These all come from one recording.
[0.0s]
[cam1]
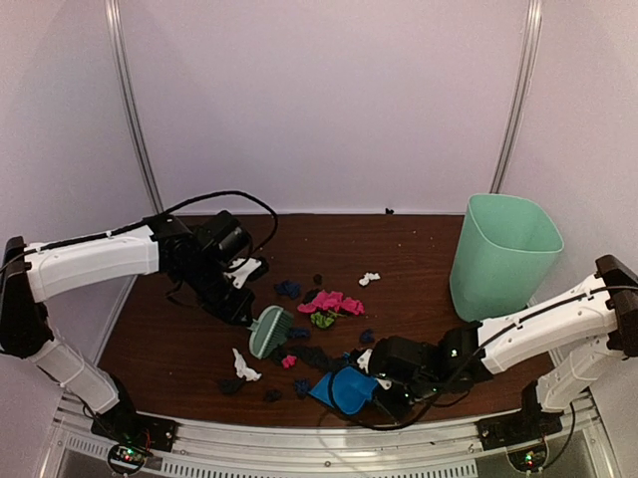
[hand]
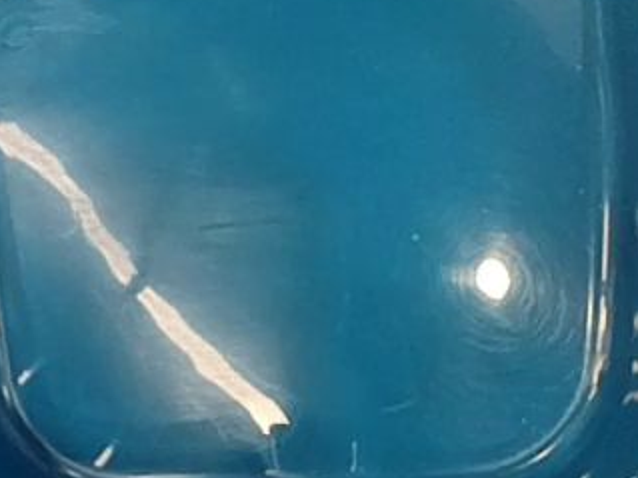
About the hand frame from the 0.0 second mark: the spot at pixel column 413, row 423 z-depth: 10 centimetres
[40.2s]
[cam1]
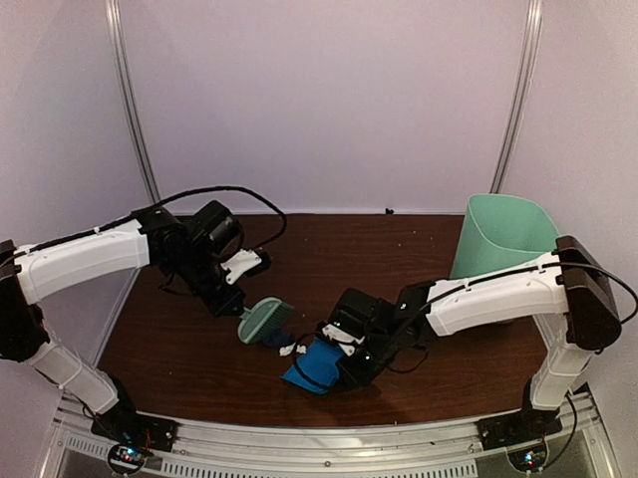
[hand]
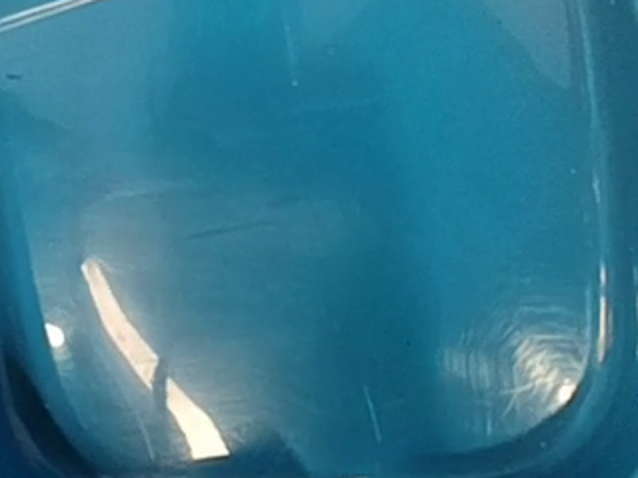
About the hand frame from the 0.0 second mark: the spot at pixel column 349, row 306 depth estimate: 10 centimetres
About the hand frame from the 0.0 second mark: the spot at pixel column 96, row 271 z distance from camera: 10 centimetres
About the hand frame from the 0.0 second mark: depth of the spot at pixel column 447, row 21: 10 centimetres
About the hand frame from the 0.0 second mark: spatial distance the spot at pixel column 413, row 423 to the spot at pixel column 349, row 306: 2 centimetres
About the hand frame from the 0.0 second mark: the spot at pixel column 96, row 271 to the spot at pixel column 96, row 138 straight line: 2 centimetres
